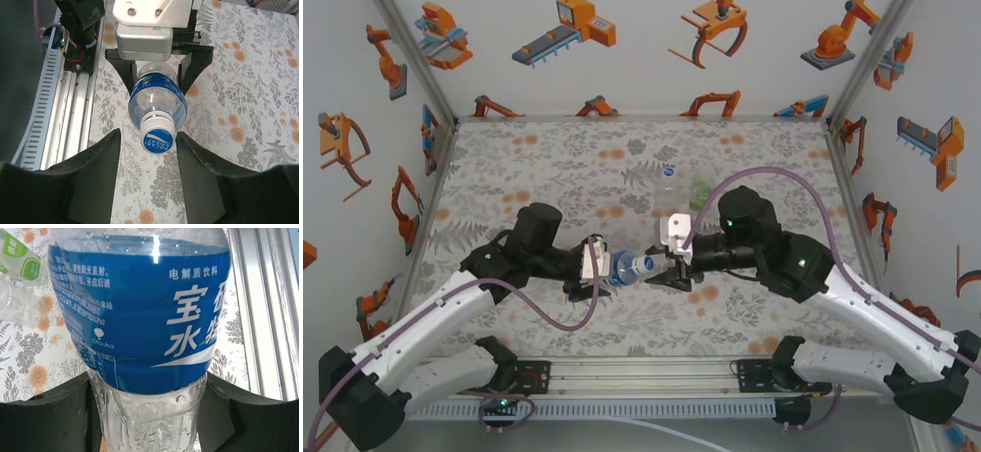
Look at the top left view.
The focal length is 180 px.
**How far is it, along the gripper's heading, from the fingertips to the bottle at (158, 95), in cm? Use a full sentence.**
In the pointing direction, the distance still to close between the jaws and the bottle at (158, 95) is 4 cm.

